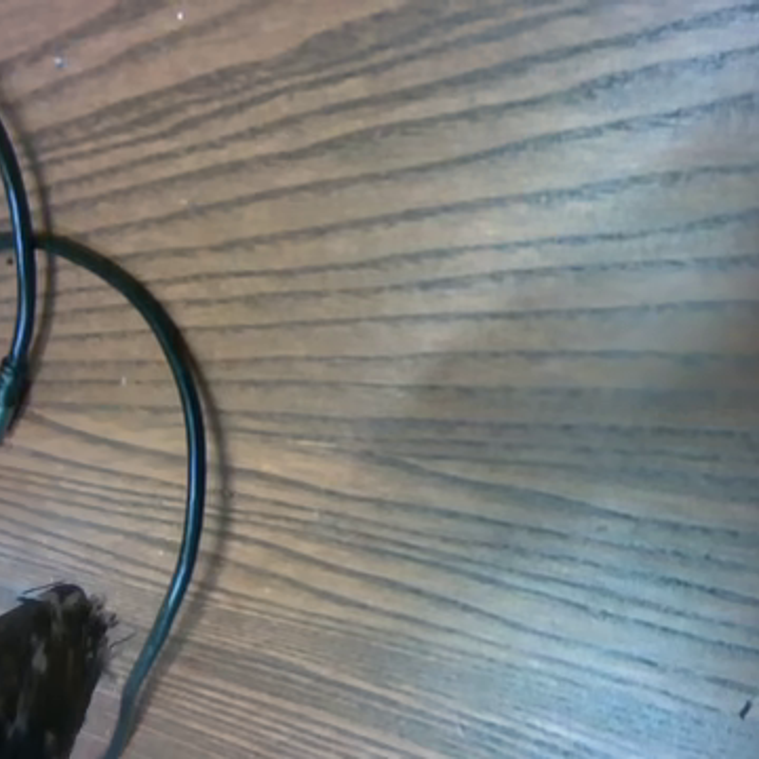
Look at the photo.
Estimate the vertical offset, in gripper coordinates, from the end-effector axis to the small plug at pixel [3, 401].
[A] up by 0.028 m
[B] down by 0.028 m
B
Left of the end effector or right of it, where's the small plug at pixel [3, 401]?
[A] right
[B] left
B
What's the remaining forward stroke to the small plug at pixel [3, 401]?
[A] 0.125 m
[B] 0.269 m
A
